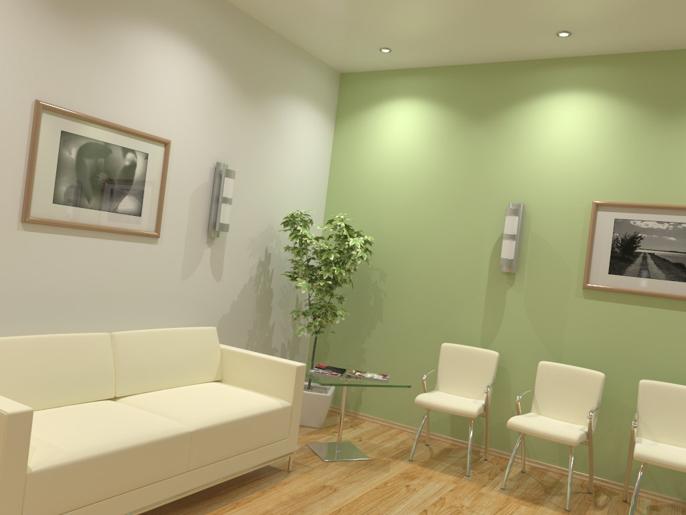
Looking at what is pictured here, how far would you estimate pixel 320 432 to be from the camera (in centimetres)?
505

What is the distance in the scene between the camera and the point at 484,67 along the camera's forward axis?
17.2 feet

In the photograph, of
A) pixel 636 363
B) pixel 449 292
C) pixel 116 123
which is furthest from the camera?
pixel 449 292

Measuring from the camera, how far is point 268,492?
3.68 m

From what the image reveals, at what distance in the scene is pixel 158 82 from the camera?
13.4ft

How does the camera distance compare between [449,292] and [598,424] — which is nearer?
[598,424]

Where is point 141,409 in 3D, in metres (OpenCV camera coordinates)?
(-1.17, 0.88, 3.43)

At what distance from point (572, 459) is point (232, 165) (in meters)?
3.33

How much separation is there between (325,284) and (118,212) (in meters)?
1.90

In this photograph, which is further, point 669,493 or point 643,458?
point 669,493

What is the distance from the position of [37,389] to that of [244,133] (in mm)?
2586

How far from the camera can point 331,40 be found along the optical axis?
5.14 metres

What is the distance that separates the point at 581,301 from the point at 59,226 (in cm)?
380

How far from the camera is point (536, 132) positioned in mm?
4976

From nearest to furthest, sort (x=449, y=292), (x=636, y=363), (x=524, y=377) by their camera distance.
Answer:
(x=636, y=363) < (x=524, y=377) < (x=449, y=292)

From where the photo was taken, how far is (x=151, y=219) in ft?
13.6

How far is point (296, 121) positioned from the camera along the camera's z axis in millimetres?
5460

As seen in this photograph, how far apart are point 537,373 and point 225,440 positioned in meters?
2.51

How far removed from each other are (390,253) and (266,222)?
1.21 meters

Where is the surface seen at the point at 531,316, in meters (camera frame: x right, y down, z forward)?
(1.56, 0.49, 4.90)

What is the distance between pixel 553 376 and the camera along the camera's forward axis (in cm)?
459

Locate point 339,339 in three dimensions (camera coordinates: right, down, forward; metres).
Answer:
(-0.04, 0.80, 5.83)

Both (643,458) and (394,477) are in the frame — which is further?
(394,477)
